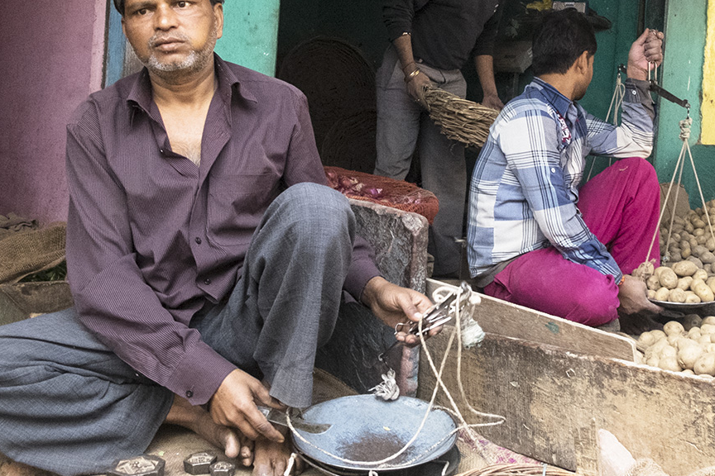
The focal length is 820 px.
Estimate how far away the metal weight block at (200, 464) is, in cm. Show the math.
Opposite edges: (183, 460), (216, 460)
Physical size ~ 8.1 cm
Apparent size = 216 - 183 = 33 px
Depth = focal length * physical size / apparent size = 820 * 8.1 / 33 = 201.3 cm
